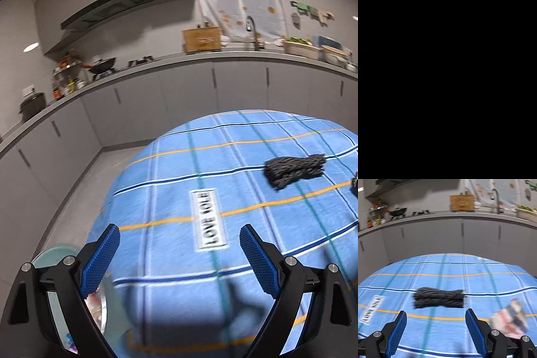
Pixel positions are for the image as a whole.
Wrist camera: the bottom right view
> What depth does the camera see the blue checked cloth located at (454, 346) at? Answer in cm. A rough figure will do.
Roughly 17 cm
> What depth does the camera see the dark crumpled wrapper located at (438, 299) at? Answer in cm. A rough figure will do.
Roughly 25 cm
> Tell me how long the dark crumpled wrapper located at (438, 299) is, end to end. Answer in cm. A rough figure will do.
Roughly 11 cm
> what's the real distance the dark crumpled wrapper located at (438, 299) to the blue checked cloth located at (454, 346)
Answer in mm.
Roughly 109 mm
